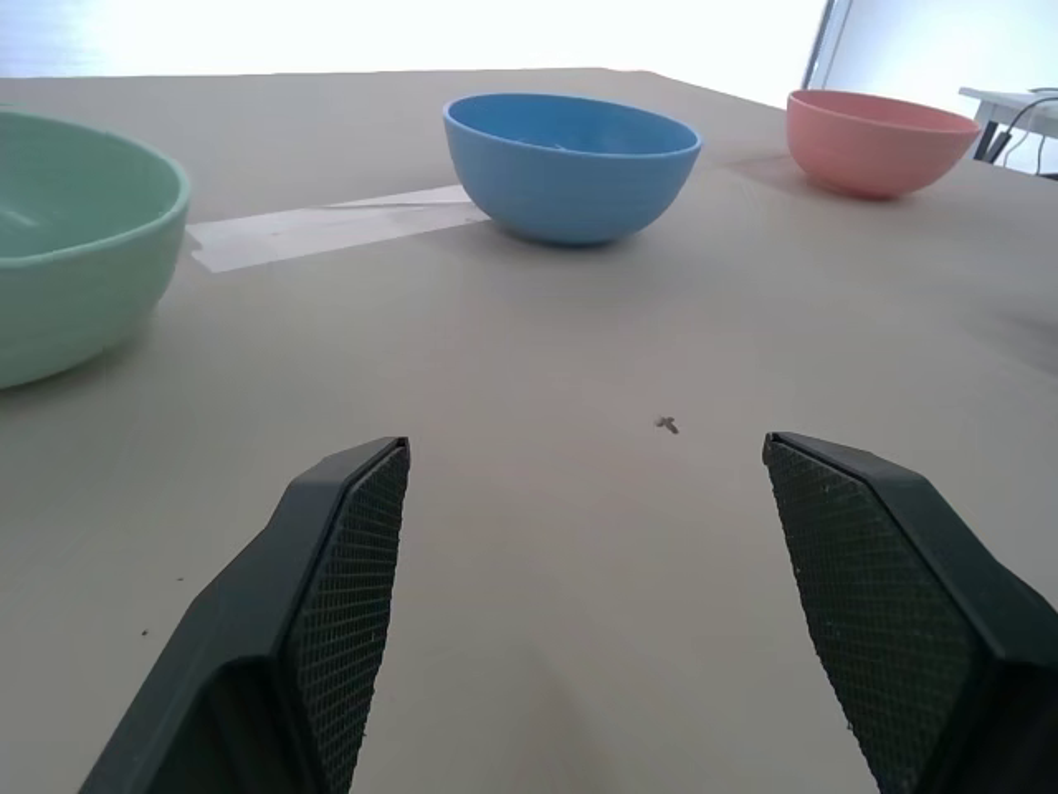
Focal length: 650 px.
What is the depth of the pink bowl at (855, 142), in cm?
45.7
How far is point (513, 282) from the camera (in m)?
0.308
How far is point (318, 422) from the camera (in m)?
0.207
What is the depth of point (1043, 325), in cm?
32.7
